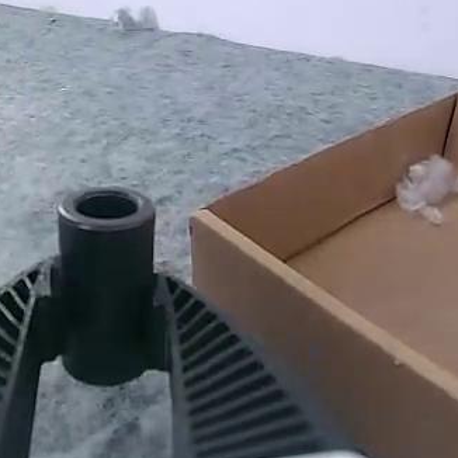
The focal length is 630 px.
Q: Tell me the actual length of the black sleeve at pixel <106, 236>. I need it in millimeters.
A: ~37 millimeters
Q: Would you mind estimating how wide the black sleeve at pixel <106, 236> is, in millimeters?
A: ~18 millimeters
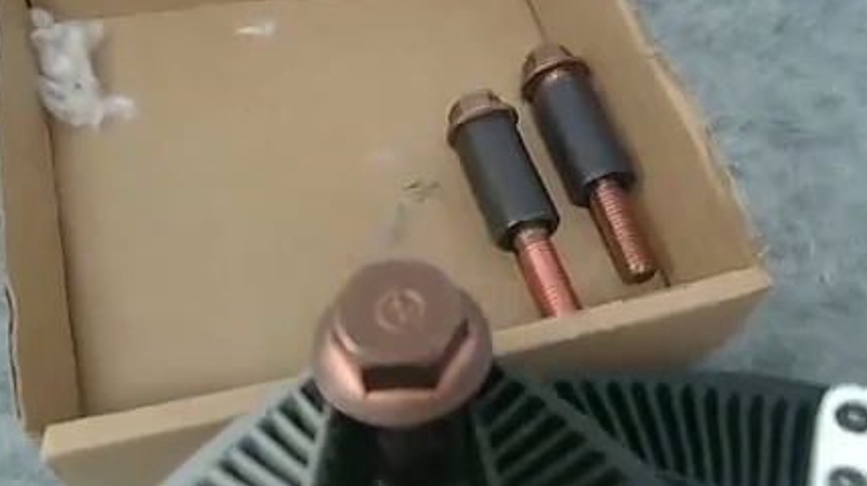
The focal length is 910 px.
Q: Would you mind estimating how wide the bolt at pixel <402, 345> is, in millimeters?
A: ~19 millimeters
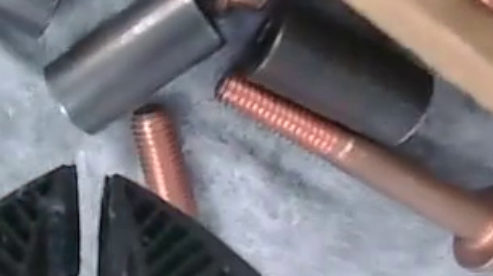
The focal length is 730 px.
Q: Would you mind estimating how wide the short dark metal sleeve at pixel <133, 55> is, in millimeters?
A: ~17 millimeters
